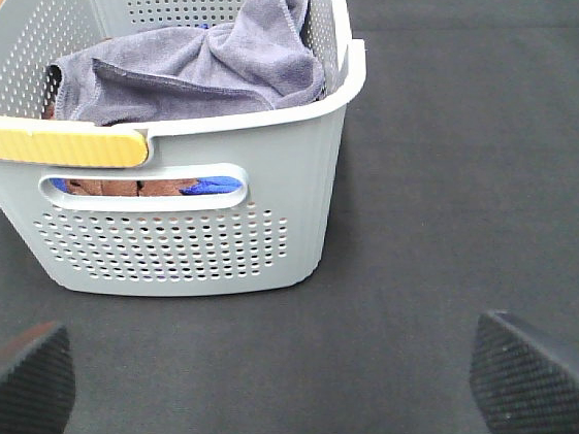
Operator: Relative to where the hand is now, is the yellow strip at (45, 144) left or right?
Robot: Left.
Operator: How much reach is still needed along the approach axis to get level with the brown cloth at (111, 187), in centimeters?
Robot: ~30.1 centimeters.
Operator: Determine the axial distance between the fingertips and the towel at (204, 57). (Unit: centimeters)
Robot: ~42.7 centimeters.
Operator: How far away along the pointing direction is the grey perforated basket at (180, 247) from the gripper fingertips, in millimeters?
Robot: ~223 millimeters.
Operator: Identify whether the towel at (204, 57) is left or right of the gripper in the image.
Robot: Left.
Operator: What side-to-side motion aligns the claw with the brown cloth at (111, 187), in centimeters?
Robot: Left 12.5 centimeters.
